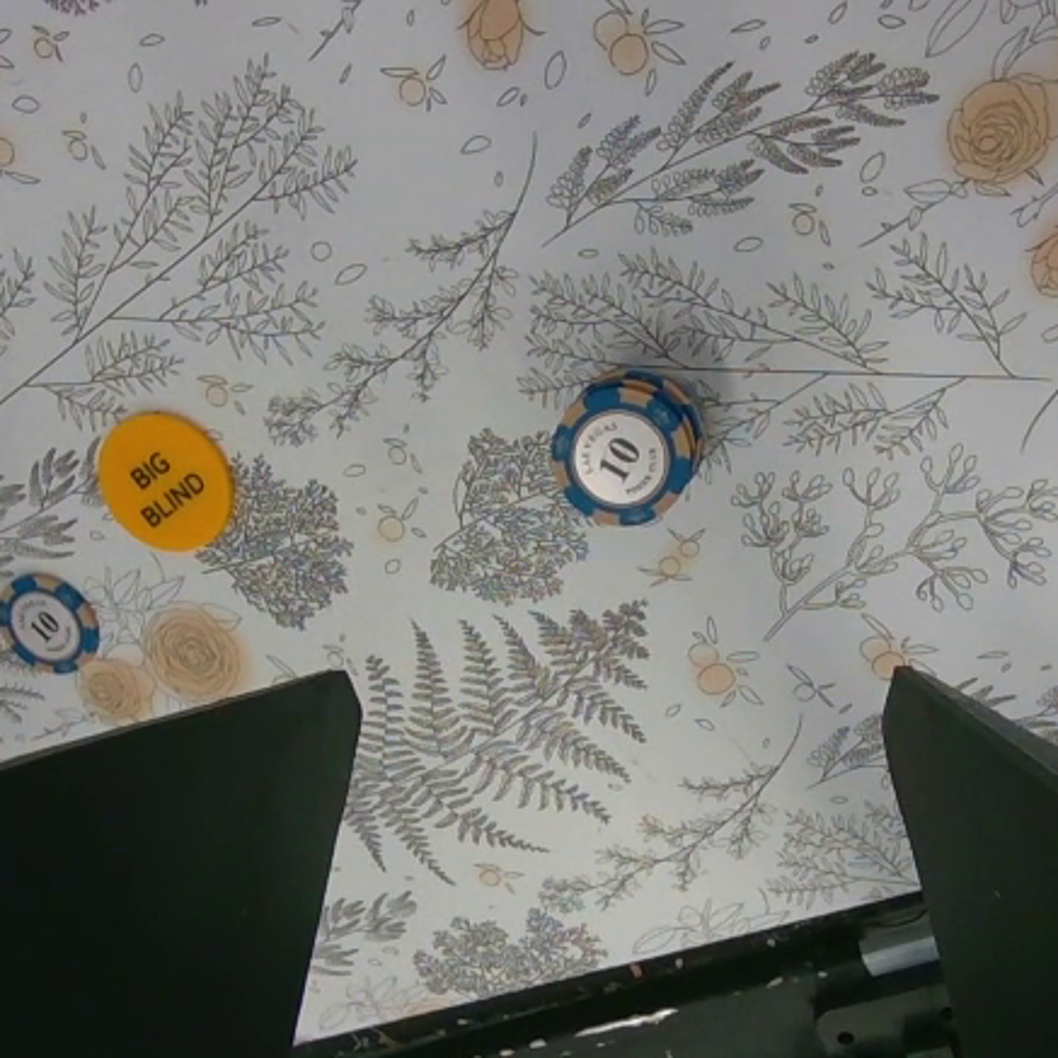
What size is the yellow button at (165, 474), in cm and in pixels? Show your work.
True span ≈ 4.7 cm
Opposite edges: (165, 415), (165, 548)
Span in the image = 548 - 415 = 133 px
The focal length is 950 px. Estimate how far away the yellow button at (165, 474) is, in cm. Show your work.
Distance from the camera = focal length · true span / span in the image = 950 · 4.7 / 133 = 33.6 cm
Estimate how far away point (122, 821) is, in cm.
10.0
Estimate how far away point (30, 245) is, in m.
0.31
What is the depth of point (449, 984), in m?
0.39
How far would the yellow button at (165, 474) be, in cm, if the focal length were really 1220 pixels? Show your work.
Distance from the camera = focal length · true span / span in the image = 1220 · 4.7 / 133 = 43.1 cm
